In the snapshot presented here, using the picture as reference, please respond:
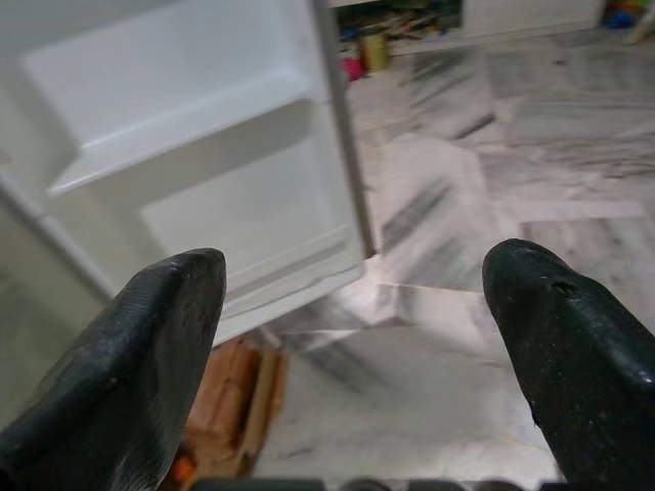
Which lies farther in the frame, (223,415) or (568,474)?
(223,415)

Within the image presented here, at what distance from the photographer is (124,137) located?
0.49 meters

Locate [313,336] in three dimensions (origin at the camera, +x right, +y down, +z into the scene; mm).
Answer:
(-41, 214, 975)

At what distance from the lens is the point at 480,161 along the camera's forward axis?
4.286 ft

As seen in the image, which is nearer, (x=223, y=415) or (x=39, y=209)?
(x=39, y=209)

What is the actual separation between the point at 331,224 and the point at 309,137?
0.15m

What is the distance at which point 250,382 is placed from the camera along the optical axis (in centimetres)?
86.1

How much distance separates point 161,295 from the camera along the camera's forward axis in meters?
0.07

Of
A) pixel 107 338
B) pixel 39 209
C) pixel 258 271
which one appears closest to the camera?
pixel 107 338

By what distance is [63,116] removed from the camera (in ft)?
1.52

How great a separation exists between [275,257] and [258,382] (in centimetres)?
35.1

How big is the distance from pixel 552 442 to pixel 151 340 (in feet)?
0.23

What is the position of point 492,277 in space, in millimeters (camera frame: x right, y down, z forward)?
(38, 8, 98)

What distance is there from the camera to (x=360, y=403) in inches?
33.61

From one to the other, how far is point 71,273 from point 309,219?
32.5 cm

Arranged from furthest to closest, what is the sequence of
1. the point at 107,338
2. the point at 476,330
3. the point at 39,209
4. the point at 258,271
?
the point at 476,330, the point at 258,271, the point at 39,209, the point at 107,338

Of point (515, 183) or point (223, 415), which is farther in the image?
point (515, 183)

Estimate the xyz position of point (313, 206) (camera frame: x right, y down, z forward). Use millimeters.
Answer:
(-26, -55, 617)

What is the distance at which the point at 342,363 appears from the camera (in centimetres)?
91.6

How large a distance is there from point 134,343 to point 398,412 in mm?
848

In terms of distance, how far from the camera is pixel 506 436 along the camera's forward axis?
2.503 feet

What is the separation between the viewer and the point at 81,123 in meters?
0.48

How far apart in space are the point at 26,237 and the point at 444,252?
0.88 meters
